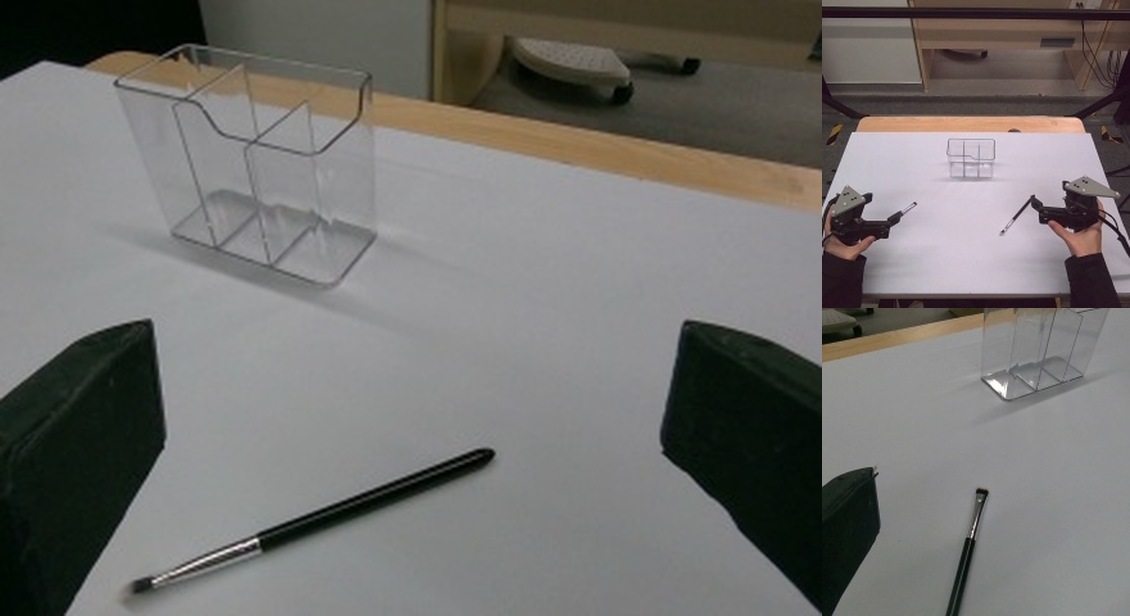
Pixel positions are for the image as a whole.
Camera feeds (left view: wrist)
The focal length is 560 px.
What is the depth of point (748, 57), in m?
1.16
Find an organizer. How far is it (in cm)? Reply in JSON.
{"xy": [261, 160], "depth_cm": 27.1}
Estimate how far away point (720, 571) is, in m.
0.20
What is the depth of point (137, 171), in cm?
42.4
